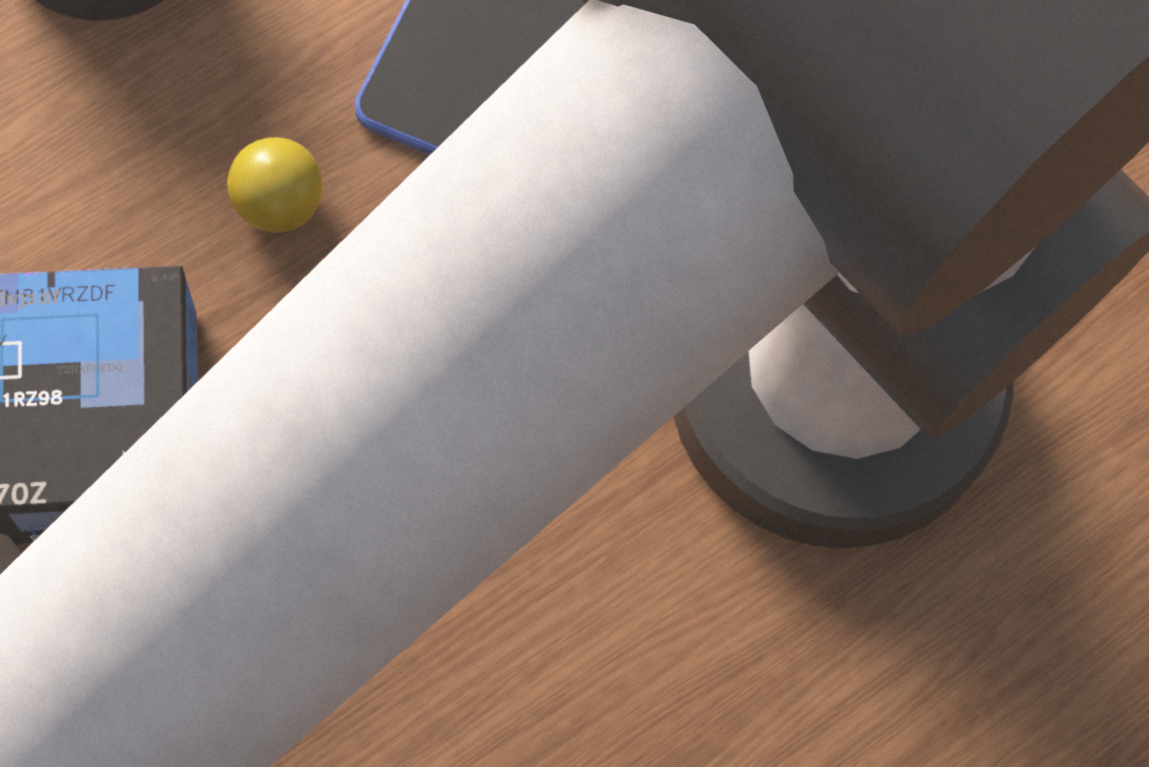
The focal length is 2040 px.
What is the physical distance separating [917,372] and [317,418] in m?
0.268

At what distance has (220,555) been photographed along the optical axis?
18.08 inches

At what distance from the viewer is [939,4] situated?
381 mm

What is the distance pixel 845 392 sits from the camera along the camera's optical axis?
75.4 centimetres

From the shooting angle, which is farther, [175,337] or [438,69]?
[438,69]

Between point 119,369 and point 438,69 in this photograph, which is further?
point 438,69

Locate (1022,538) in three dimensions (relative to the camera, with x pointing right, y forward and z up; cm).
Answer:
(18.7, 85.0, -6.4)

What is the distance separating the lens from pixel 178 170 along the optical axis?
882mm

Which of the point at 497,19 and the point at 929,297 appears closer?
the point at 929,297

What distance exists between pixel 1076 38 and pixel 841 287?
292 millimetres

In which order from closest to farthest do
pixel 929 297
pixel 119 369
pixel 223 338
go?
pixel 929 297, pixel 119 369, pixel 223 338

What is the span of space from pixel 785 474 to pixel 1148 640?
0.168m

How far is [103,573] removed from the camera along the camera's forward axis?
473 mm

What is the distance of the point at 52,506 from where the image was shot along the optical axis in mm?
778

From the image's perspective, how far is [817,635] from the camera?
2.726 ft

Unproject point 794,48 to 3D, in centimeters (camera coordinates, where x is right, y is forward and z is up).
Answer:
(4.3, 39.6, 6.5)

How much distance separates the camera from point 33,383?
79.0 centimetres

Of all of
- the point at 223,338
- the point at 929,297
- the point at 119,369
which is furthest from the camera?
the point at 223,338

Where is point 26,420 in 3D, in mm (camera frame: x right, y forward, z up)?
(-211, 785, -14)

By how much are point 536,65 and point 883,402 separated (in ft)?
1.134

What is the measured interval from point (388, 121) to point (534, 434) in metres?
0.468

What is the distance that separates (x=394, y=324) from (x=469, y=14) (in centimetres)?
49.1

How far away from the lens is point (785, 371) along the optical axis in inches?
30.71
